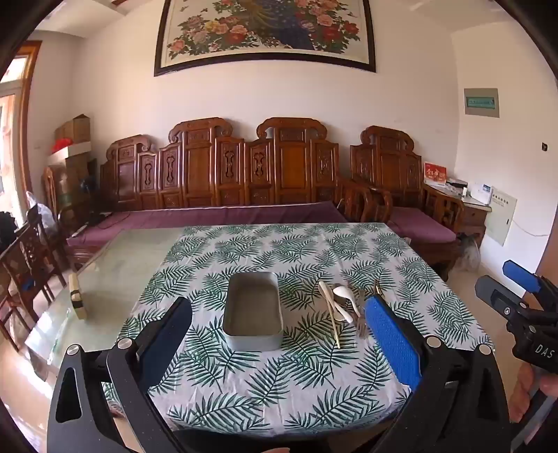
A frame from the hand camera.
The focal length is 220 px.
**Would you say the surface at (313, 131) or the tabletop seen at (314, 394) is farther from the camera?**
surface at (313, 131)

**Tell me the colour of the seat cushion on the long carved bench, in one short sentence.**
The cushion is purple.

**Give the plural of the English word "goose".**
Geese

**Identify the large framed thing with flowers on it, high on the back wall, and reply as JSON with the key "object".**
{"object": "painting"}

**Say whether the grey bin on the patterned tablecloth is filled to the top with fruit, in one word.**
No

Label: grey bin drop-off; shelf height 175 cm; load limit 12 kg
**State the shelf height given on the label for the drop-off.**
175 cm

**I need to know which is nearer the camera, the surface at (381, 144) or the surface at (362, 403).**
surface at (362, 403)

